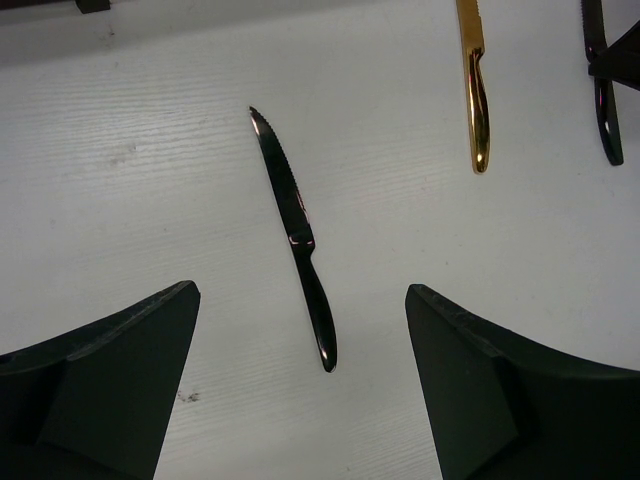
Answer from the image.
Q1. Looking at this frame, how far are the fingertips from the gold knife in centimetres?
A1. 29.7cm.

